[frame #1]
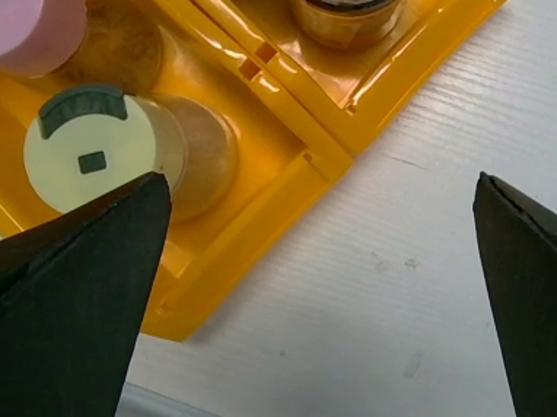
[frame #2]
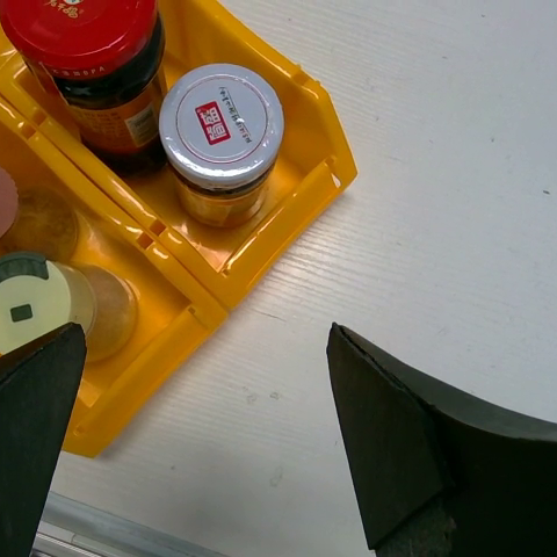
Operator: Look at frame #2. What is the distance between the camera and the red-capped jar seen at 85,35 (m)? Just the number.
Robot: 0.183
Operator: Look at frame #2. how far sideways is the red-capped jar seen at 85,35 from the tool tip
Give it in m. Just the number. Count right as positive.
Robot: -0.051
